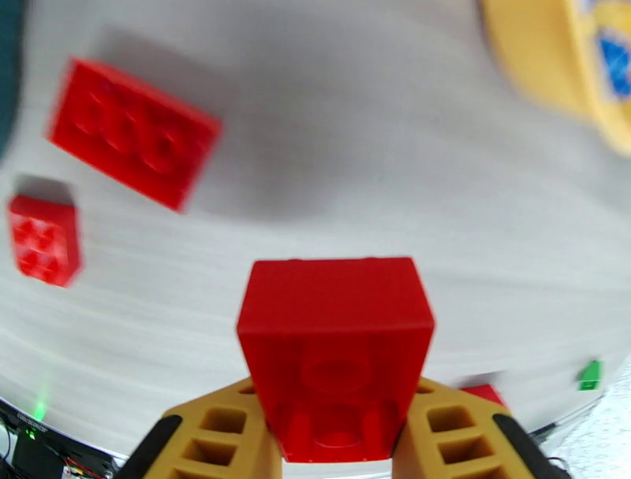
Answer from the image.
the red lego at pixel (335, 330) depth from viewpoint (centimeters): 5.0
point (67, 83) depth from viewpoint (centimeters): 7.6
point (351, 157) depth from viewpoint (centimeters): 13.1
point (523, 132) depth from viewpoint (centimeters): 14.1
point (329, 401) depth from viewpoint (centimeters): 5.9
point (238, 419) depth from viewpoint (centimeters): 6.9
